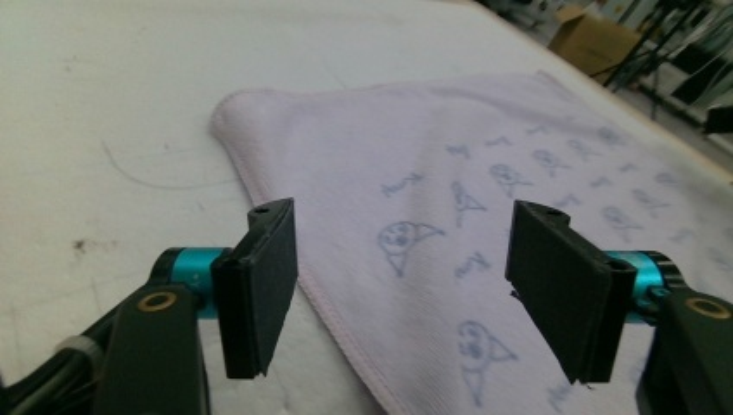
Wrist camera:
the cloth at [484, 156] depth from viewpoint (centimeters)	25
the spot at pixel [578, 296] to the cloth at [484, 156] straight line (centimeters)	19
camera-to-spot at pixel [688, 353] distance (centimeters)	6
